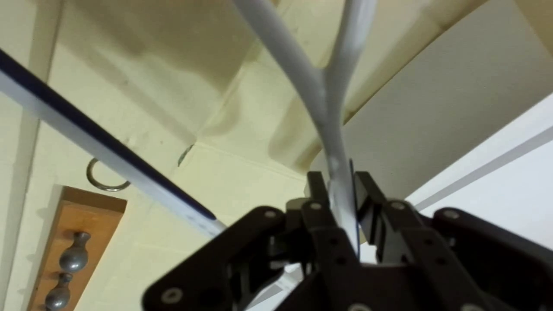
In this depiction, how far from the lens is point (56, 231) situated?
0.809 ft

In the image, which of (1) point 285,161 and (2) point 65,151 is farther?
(1) point 285,161

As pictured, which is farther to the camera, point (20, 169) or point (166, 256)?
point (166, 256)

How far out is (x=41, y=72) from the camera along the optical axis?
0.634 feet

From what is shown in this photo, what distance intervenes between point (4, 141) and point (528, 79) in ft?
1.074

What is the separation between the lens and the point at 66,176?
0.226 m

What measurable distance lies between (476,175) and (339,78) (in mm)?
158

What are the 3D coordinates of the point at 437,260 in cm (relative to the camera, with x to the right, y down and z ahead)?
(4.4, 2.9, 8.8)

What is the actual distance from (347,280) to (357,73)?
0.176 meters

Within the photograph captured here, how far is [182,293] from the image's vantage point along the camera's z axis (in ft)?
0.267

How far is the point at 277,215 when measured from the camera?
0.387 feet

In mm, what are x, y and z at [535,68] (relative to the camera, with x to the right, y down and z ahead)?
(127, -44, 157)

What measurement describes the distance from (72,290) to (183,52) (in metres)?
0.277

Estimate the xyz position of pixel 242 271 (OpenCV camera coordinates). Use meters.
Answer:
(-0.012, 0.036, 0.100)

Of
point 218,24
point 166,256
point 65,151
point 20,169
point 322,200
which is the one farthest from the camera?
point 166,256

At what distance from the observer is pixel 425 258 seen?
89 mm

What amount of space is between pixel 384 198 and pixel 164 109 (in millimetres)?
141

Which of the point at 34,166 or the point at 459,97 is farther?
the point at 34,166

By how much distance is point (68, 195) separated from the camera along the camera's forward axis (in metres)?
0.230

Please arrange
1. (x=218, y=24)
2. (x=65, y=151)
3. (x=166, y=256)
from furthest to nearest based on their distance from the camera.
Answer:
(x=166, y=256) → (x=65, y=151) → (x=218, y=24)

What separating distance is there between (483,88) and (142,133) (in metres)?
0.205

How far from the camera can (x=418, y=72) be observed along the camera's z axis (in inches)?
8.36

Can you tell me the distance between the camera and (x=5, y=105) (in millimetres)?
206
